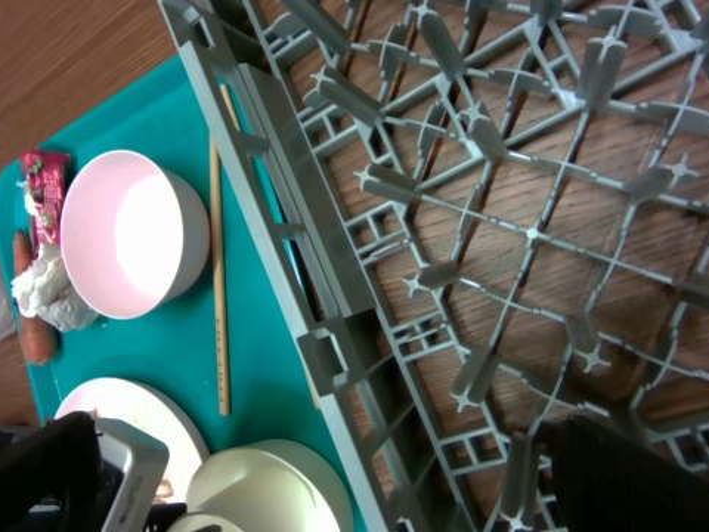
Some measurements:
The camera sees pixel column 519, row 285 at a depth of 27.5 cm.
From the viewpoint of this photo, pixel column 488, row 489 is 28.3 cm away.
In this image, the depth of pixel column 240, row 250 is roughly 34.6 cm.
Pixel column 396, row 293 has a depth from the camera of 30.3 cm.
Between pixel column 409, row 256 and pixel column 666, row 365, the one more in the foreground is pixel column 666, row 365.
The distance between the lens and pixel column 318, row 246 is 26.0 cm.
